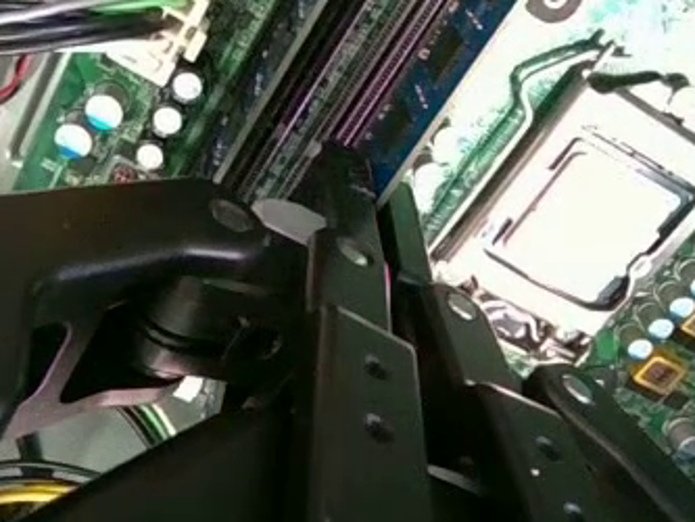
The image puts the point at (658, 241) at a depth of 7.7 inches.
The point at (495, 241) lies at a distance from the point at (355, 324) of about 3.8 inches.
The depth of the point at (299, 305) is 4.6 inches.
